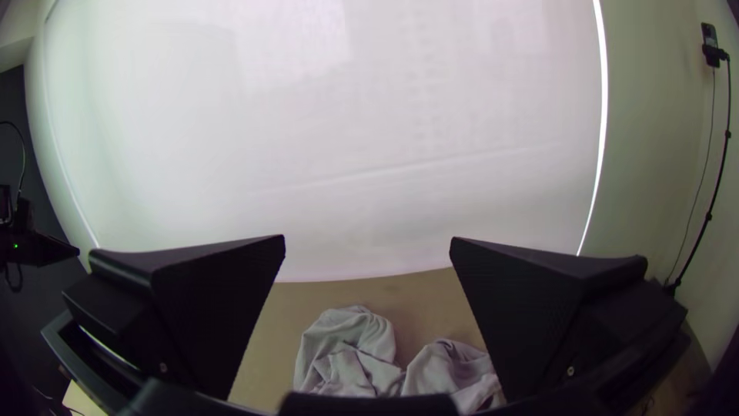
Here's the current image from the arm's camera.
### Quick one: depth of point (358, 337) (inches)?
Roughly 16.0 in from the viewpoint.

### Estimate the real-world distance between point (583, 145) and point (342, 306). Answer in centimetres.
66.4 cm

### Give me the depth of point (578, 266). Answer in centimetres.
Depth: 4.4 cm.

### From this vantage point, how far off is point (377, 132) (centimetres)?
47.8 cm, roughly.

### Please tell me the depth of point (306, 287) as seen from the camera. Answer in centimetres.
Estimated at 56.3 cm.

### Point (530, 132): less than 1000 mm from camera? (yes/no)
Yes.

